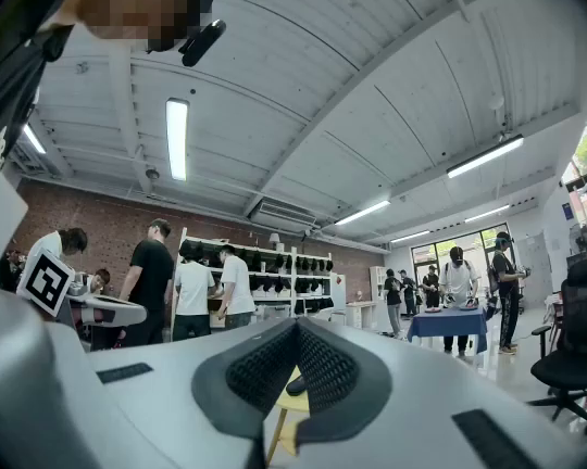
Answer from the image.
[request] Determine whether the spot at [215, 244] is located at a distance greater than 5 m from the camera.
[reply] No
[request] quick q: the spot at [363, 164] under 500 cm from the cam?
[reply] Yes
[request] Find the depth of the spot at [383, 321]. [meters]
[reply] Approximately 4.385 m.
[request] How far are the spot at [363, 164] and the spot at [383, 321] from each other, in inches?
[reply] It's about 184.4 in.
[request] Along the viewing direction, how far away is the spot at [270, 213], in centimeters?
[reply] 324.8 cm, roughly.
